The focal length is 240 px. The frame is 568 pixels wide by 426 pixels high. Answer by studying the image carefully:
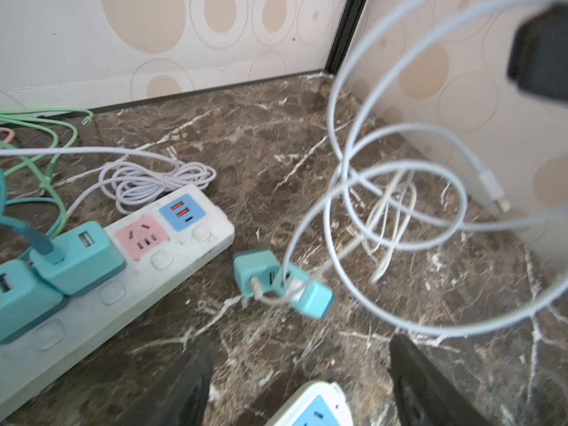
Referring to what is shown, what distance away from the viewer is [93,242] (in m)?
0.181

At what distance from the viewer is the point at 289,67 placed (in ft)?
1.854

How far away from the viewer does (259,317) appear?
247 millimetres

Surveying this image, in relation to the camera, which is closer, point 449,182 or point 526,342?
point 526,342

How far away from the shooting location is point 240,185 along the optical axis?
1.097 feet

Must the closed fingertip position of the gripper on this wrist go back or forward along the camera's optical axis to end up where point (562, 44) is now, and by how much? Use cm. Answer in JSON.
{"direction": "back", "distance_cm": 4.3}

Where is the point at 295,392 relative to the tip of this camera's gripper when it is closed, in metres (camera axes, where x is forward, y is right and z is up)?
(0.115, 0.003, -0.099)

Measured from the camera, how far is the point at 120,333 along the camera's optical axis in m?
0.218

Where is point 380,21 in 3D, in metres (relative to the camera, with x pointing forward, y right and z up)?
(0.517, 0.217, 0.402)

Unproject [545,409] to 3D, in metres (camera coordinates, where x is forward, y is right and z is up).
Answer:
(0.254, 0.306, -0.215)

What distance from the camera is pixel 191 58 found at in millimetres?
423

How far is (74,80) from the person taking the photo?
1.148 ft

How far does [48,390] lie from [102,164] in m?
0.219

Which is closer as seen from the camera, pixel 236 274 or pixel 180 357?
pixel 180 357

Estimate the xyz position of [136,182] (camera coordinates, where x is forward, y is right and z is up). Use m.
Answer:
(0.293, -0.172, 0.033)

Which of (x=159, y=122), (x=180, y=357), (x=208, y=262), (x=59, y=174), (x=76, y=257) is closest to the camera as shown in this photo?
(x=180, y=357)

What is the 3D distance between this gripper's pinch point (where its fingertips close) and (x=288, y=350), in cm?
16.1

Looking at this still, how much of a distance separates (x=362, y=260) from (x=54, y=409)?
0.309 meters

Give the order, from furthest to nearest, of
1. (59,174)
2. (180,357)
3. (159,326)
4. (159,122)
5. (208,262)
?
(159,122), (59,174), (208,262), (159,326), (180,357)

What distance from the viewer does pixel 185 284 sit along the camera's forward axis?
251 millimetres

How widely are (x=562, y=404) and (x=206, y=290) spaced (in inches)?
17.23

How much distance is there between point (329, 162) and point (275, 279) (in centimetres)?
24.0

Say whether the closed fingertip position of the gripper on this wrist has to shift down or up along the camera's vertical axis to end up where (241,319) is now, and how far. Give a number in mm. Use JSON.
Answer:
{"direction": "down", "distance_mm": 50}

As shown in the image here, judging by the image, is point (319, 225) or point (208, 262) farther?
point (319, 225)

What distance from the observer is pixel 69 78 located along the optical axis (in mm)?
345

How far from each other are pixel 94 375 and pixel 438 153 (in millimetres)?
658

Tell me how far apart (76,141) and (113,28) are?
15.3 centimetres
